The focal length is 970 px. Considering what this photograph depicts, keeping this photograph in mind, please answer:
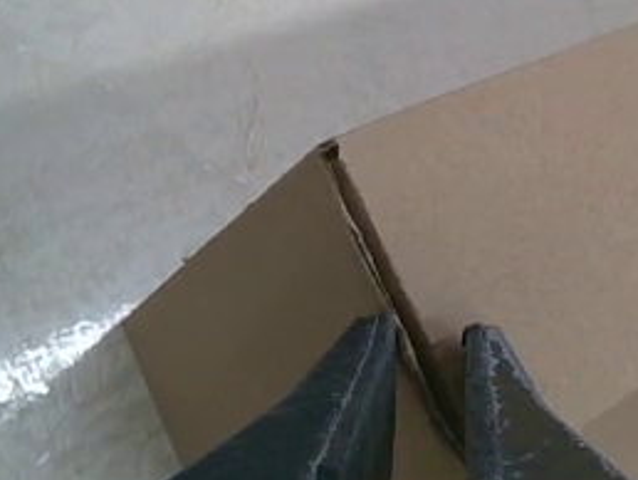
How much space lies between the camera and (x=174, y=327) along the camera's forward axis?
267 millimetres

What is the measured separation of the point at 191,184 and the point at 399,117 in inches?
7.19

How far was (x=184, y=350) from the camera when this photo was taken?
0.267 m

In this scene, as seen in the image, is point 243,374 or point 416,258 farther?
point 243,374

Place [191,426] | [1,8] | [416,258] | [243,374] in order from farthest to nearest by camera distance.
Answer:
[1,8] → [191,426] → [243,374] → [416,258]

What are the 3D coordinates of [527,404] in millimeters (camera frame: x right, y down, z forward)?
(23, 18, 105)

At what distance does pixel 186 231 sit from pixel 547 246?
18.7 cm

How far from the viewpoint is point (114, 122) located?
0.327 metres

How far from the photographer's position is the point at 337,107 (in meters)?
0.356

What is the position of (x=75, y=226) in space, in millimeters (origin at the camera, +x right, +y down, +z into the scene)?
(-74, -5, 315)

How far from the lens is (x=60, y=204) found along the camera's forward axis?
12.42 inches

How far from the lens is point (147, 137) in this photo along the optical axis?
329 millimetres

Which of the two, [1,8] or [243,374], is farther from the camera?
[1,8]

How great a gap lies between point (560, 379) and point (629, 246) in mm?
28

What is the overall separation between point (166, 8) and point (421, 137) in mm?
208

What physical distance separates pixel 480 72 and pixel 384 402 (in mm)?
274

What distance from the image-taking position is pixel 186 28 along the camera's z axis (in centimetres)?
34.2

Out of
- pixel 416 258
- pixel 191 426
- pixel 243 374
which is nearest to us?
pixel 416 258

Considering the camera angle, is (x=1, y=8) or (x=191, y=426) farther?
(x=1, y=8)

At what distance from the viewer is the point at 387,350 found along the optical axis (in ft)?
0.436

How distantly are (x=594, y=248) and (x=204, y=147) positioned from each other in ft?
0.647

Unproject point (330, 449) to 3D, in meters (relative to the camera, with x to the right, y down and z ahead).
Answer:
(0.001, 0.020, 0.096)

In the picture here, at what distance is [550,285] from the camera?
155 millimetres
